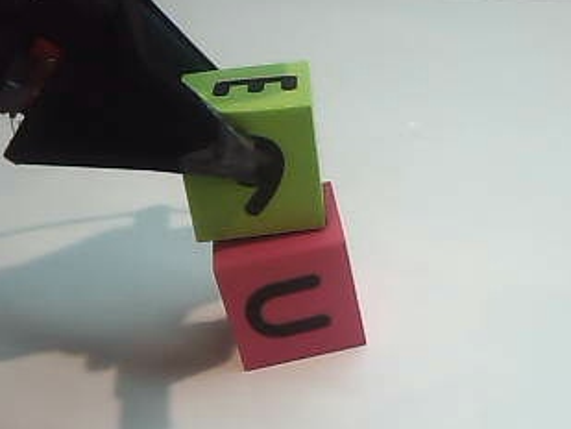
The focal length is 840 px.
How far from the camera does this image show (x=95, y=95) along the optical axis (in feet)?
0.891

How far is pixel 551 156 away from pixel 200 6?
1.523ft

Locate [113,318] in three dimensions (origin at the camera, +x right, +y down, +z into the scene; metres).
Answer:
(-0.077, 0.047, 0.389)

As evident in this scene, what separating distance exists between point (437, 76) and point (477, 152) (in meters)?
0.119

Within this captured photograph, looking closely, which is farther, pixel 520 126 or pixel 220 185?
pixel 520 126

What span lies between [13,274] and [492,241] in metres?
0.241

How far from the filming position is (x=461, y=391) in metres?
0.300

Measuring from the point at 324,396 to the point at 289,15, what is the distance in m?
0.485

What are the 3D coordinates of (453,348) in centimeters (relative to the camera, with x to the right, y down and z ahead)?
(6.5, 5.2, 32.1)

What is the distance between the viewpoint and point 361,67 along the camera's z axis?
599 millimetres

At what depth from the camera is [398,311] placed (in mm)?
349

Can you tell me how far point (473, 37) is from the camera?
1.994 ft

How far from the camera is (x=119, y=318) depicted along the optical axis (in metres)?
0.388

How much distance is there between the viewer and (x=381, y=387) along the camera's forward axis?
12.24 inches

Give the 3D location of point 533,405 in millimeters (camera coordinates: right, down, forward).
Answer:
(87, 67, 286)

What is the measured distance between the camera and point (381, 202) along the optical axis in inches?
16.94

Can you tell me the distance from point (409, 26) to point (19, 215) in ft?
1.066

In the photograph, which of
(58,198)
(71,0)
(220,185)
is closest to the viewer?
(71,0)

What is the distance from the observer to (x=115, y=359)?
363 millimetres

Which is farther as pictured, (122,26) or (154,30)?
(154,30)

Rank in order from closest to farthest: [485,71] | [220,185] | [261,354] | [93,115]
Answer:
[93,115], [220,185], [261,354], [485,71]

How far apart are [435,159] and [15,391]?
0.240 metres
